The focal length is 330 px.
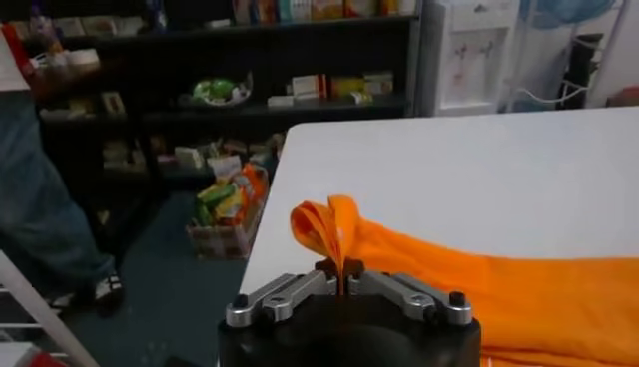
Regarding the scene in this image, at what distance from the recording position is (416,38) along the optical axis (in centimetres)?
159.7

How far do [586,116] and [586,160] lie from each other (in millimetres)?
162

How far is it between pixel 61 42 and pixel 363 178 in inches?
71.17

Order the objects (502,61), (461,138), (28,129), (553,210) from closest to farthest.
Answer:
(553,210) < (461,138) < (28,129) < (502,61)

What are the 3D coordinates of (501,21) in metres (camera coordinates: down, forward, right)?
(-0.659, 1.297, 0.716)

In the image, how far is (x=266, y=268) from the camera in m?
0.327

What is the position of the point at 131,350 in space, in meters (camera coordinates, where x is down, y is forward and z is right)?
(0.597, 1.182, -0.697)

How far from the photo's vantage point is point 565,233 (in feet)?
1.090

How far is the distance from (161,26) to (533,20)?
5.476ft

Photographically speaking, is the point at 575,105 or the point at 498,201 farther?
the point at 575,105

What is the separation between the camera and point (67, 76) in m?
1.222

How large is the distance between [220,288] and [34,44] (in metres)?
1.445

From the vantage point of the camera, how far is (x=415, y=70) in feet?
5.469

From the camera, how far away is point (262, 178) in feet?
5.492

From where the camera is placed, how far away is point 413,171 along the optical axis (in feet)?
1.491

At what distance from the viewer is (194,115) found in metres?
1.655

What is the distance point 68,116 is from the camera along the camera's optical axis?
1.804 meters

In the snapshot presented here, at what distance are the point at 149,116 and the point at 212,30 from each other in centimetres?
57.3

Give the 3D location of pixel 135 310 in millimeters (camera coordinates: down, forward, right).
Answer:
(504, 1321, -761)

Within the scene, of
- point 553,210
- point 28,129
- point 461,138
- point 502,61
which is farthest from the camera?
point 502,61

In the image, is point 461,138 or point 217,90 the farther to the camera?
point 217,90

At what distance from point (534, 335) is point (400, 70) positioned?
1675 mm

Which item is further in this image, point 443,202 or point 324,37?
point 324,37
